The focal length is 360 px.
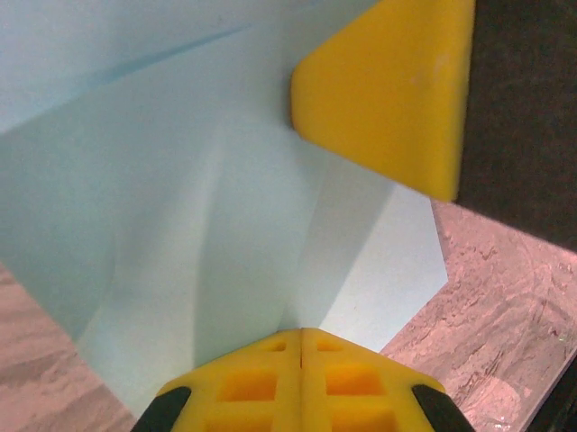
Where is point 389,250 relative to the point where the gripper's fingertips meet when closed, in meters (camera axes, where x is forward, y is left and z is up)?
(0.017, -0.029, 0.024)

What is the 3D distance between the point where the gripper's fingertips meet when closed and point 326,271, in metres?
0.022

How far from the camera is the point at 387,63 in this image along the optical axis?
5.5 centimetres

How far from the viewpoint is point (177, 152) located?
2.63 inches

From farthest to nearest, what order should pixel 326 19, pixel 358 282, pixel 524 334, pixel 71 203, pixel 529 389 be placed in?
pixel 529 389 → pixel 524 334 → pixel 358 282 → pixel 326 19 → pixel 71 203

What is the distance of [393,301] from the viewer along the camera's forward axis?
4.61 inches

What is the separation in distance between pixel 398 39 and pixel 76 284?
0.218ft

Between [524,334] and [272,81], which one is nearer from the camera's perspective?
[272,81]

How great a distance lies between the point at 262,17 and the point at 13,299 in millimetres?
68

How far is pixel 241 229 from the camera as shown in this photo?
7.8 cm

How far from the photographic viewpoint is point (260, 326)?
0.284 ft

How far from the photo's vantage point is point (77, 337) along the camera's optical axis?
0.206 ft

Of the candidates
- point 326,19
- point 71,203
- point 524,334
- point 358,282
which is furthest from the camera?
point 524,334

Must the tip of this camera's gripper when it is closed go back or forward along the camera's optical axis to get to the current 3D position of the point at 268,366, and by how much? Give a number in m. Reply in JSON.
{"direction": "back", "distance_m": 0.022}

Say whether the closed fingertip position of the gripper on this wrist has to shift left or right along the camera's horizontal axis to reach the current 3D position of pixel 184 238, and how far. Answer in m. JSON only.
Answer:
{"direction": "left", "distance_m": 0.023}

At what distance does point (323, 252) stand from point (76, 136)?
6.1 cm

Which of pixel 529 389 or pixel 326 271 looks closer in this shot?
pixel 326 271

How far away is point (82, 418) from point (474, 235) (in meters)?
0.138

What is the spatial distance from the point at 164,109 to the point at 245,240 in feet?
0.105

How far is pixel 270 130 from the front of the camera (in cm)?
7.8

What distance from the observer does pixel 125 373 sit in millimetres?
69

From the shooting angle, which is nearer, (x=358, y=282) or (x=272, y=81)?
(x=272, y=81)

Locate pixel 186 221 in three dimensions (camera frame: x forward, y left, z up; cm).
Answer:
(7.0, 2.1, -0.1)

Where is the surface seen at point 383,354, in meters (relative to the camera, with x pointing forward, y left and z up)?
(0.120, -0.031, -0.047)

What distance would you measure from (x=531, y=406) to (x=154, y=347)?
266 millimetres

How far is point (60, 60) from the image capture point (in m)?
0.054

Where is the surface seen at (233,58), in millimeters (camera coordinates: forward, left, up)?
(70, 12, 31)
